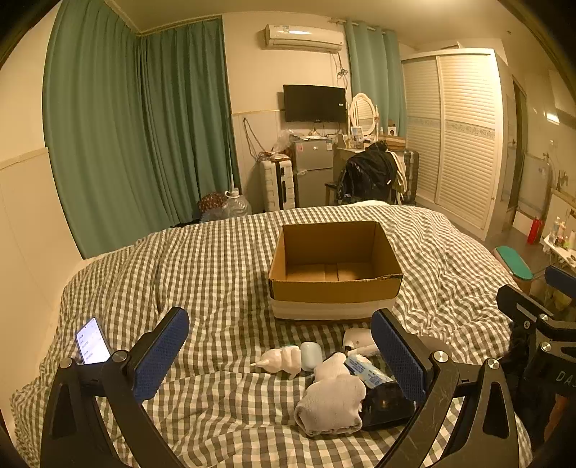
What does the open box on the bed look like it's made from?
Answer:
Cardboard
Compute the norm of the vector from point column 150, row 144 to the grey sock located at column 331, row 403. Reply in plain English.
Answer:
Approximately 2.55 m.
Give me the depth of the grey sock located at column 331, row 403. Reply in plain English.
Answer:
Its depth is about 0.19 m.
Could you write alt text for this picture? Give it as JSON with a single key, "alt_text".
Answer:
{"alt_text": "A bedroom seen from behind dark gripper fingers, with an open brown box and a scatter of small items on a checked bed, green curtains and a wall-mounted air conditioner beyond."}
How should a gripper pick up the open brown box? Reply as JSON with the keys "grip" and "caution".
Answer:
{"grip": "Pinch one of the upright side walls near its rim", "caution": "Squeeze gently so the wall doesn't buckle, and lift slowly to keep the box level"}
